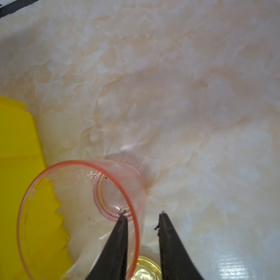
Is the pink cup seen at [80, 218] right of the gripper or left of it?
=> left
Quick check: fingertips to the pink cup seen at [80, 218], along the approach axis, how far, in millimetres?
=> 67
